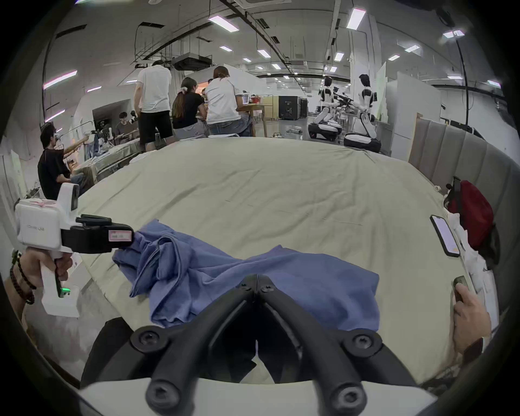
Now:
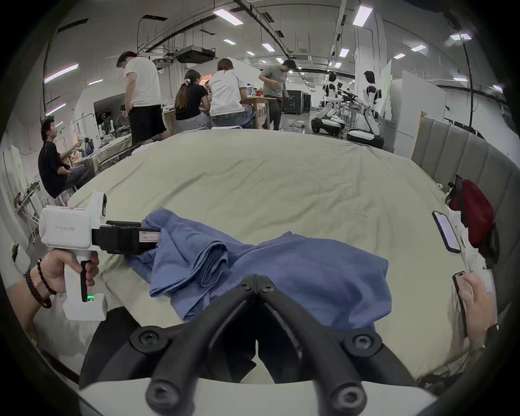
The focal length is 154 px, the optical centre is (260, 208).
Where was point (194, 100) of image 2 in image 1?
[190, 108]
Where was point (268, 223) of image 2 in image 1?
[261, 236]
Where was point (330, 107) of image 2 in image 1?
[327, 112]
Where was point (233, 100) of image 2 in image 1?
[229, 107]
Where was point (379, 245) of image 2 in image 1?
[374, 254]
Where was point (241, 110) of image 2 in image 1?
[237, 118]
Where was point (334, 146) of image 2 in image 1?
[330, 152]
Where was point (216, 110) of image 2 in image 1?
[212, 119]
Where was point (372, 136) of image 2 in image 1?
[369, 139]
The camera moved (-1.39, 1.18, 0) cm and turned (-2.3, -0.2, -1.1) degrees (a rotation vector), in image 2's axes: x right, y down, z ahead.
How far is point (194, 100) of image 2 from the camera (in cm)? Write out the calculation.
Match in image 1: (190, 108)
Lens distortion: too large to triangulate
Depth by eye ≈ 129.3 cm
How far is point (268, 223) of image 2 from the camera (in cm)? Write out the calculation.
Match in image 1: (261, 236)
Lens distortion: small
Without the rotation = (261, 236) rotated by (2.3, 0.2, 1.1) degrees = (261, 230)
Disparity in x = 261 - 268 = -7 px, too small to triangulate
Depth by eye ≈ 28.6 cm
